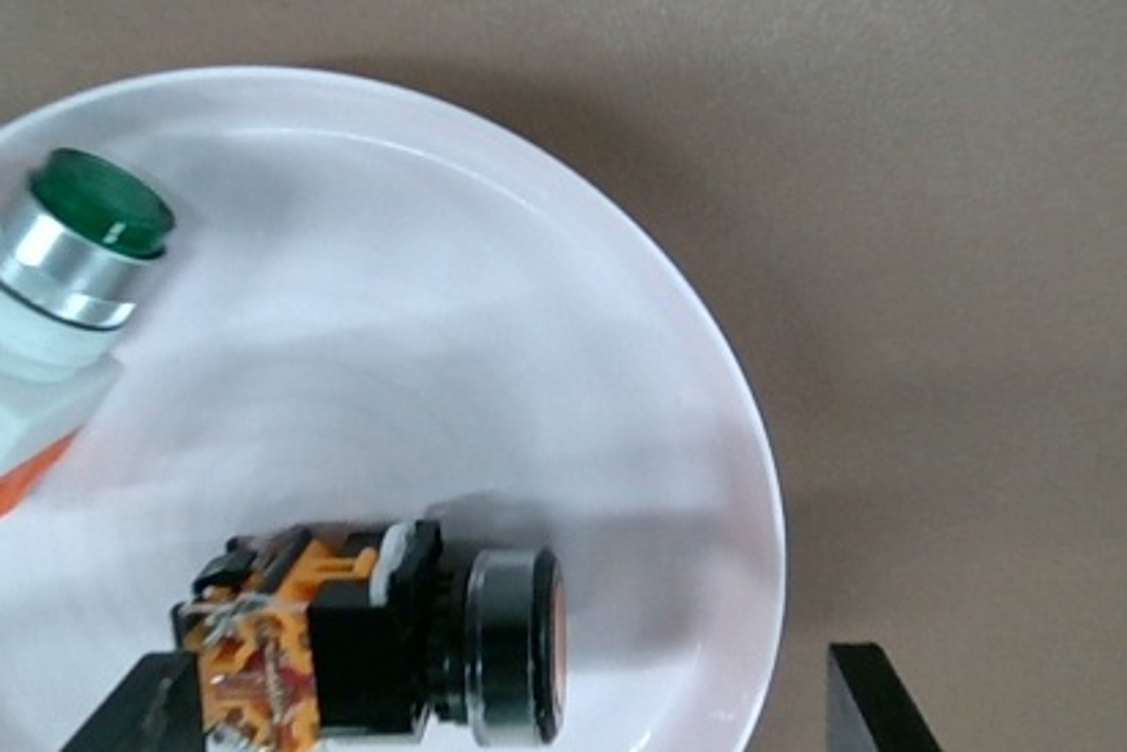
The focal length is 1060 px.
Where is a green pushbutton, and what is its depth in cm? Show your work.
Pixel: (105, 206)
Edge pixels: (37, 171), (166, 235)
Apparent size = √((166 - 37)² + (235 - 171)²) = 144 px
Actual size ≈ 2.3 cm
Depth = focal length · actual size / apparent size = 1060 · 2.3 / 144 = 16.9 cm
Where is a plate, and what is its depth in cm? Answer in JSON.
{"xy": [403, 318], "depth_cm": 20.0}
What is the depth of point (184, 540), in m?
0.212
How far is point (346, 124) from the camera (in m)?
0.187
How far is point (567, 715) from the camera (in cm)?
21.7
